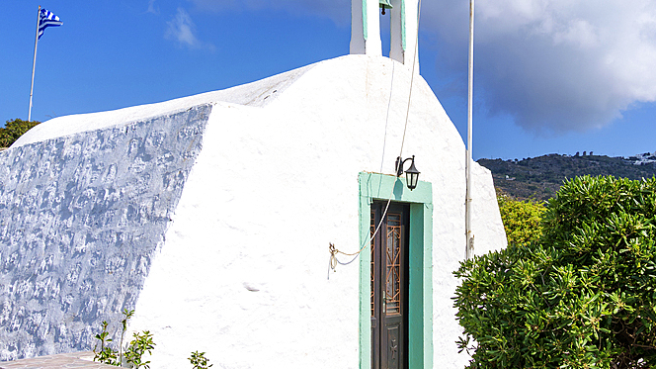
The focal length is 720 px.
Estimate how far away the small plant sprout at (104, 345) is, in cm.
520.7
